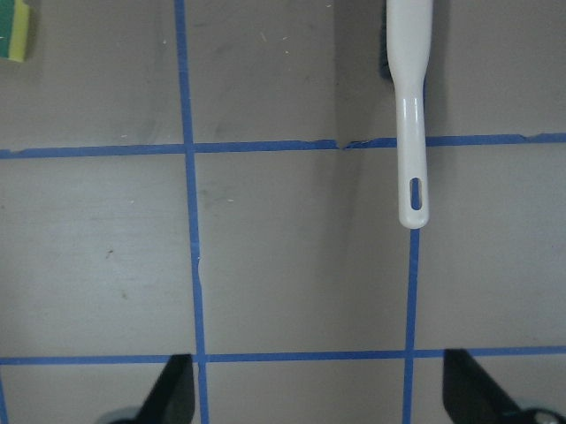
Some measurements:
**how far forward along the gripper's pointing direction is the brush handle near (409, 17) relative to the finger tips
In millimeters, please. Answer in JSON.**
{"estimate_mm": 216}

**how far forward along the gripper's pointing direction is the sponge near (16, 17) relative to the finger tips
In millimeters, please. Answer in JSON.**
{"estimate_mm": 251}

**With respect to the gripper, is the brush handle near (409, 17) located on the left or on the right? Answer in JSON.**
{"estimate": "right"}

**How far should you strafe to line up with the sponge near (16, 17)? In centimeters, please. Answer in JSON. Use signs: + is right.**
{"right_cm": -27.1}

